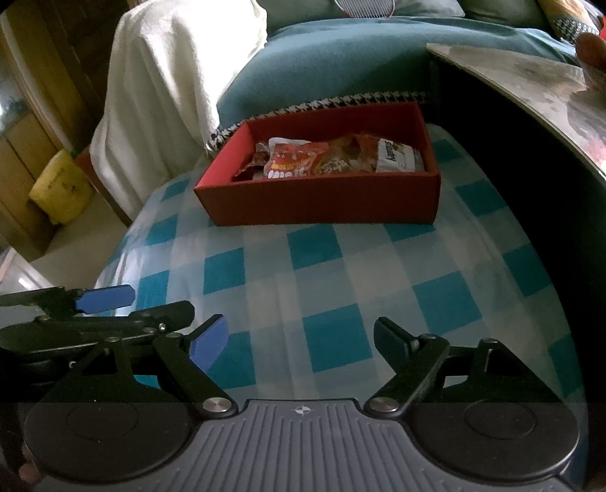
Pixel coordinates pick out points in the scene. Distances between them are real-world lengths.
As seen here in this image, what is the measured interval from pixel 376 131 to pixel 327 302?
0.914ft

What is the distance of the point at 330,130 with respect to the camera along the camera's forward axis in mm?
411

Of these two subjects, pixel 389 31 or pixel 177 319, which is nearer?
pixel 177 319

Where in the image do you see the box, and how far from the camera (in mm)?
(322, 204), 309 mm

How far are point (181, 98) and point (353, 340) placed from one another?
1.411ft

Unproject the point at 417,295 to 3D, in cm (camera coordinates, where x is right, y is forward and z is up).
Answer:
(11.0, 25.0, -3.8)

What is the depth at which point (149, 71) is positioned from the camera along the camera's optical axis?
0.338m

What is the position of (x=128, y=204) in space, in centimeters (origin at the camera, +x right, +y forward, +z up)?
(-39.8, 55.7, 11.6)

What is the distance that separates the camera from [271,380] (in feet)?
0.777

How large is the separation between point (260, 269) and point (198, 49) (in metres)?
0.348

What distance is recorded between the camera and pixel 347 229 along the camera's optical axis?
31.9 centimetres

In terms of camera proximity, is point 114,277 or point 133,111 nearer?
point 114,277

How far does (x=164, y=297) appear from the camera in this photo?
0.323 metres

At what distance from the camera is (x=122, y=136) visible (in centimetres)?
44.5

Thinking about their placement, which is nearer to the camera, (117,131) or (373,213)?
(373,213)

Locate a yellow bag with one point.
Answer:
[61, 186]

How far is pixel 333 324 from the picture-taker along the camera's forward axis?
0.255 meters

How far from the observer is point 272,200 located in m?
0.317

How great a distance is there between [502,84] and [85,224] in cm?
170.1
